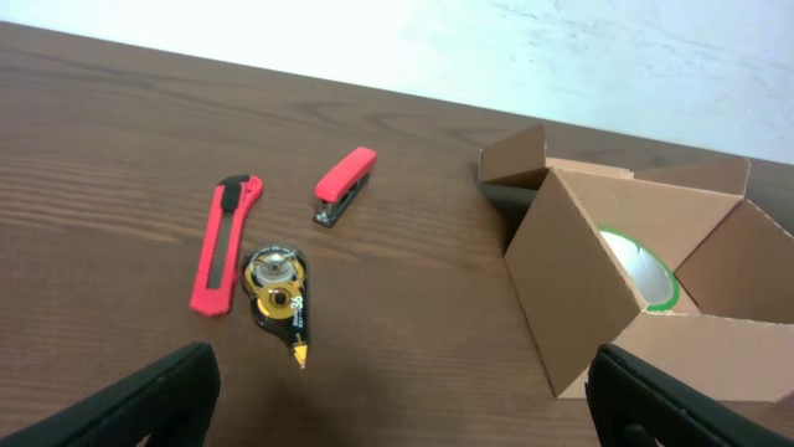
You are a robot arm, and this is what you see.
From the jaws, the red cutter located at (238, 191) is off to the left as seen in the photo.
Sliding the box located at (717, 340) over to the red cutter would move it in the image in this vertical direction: up.
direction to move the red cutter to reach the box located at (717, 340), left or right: right
